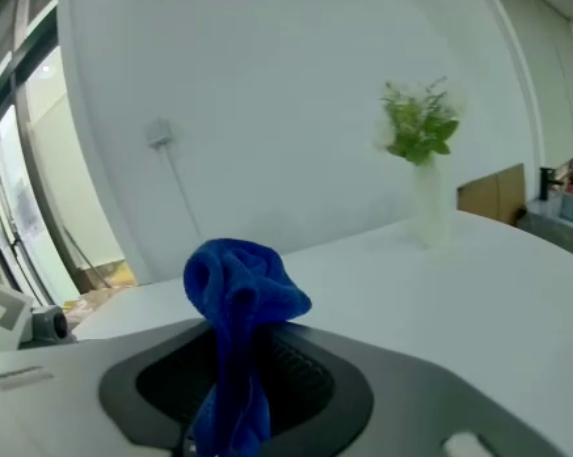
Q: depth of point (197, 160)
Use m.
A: 0.600 m
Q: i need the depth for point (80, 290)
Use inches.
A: 40.0 in
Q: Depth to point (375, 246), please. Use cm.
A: 47.2 cm
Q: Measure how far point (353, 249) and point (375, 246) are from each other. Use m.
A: 0.053 m
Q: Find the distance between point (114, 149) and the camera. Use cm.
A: 53.4 cm
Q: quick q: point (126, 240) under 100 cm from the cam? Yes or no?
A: yes
